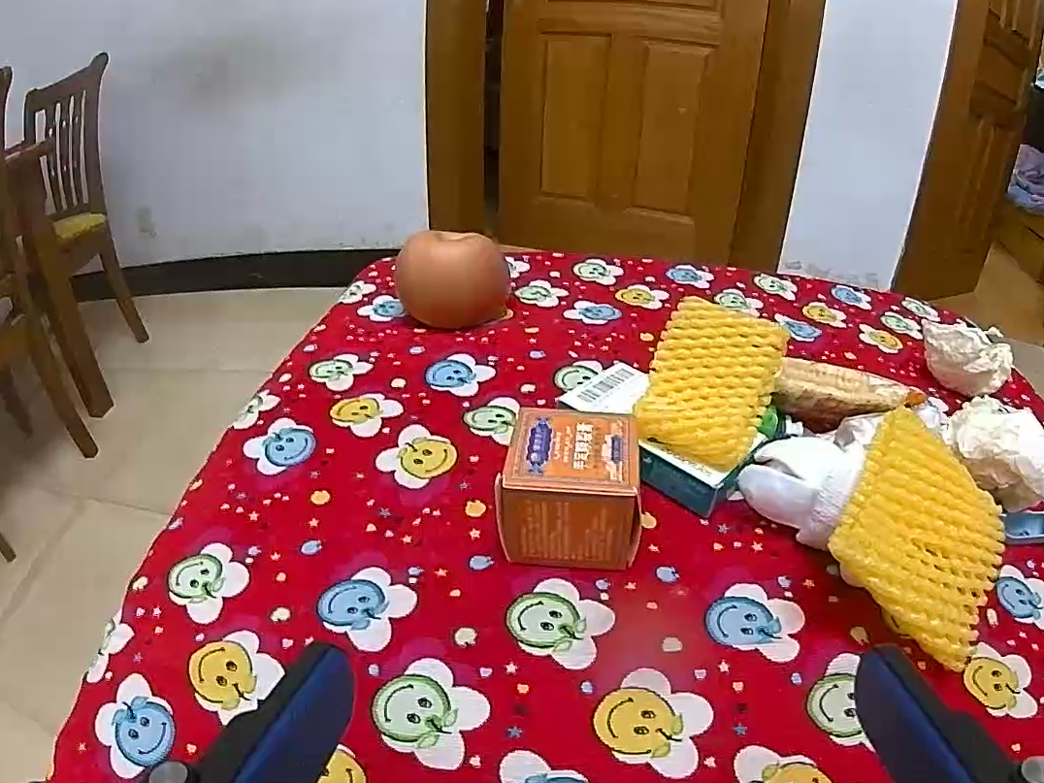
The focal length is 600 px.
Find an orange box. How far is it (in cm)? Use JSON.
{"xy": [570, 505], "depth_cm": 20.9}
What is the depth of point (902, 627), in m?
0.191
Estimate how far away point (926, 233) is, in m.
1.428
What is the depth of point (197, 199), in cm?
143.9
